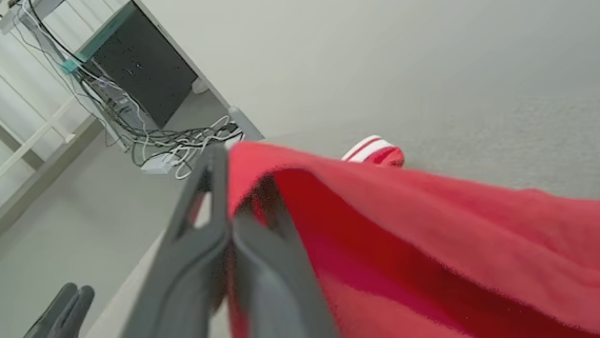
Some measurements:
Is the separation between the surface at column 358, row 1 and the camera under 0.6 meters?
no

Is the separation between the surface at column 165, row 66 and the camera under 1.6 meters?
no

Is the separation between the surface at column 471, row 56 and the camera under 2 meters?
yes

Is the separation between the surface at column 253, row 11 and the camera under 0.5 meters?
no

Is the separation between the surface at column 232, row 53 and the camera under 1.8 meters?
yes

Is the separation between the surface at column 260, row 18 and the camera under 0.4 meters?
no

